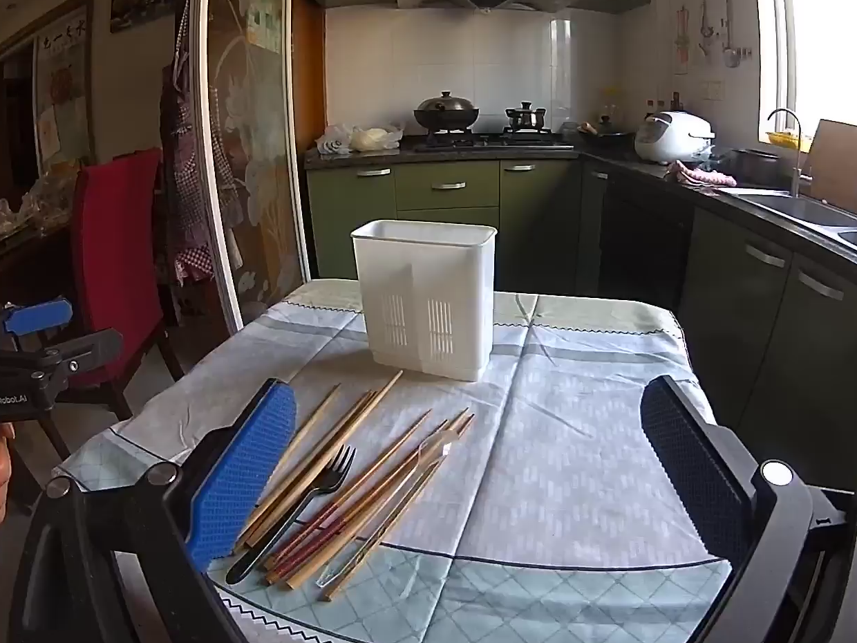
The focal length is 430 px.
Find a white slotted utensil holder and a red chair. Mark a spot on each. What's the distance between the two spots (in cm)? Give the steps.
White slotted utensil holder: pixel (429, 303), depth ≈ 42.8 cm
Red chair: pixel (115, 268), depth ≈ 87.6 cm
Gap in the image plane ≈ 91.6 cm
Depth gap = 87.6 - 42.8 = 44.8 cm
Total distance = √(gap in the image plane² + depth gap²) = √(91.6² + 44.8²) = 102.0 cm
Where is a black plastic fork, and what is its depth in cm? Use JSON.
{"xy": [330, 480], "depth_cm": 31.6}
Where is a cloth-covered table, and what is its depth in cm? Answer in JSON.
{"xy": [578, 434], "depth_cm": 36.7}
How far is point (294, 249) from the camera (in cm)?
173.7
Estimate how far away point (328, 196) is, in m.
1.84
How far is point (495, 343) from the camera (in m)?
0.52
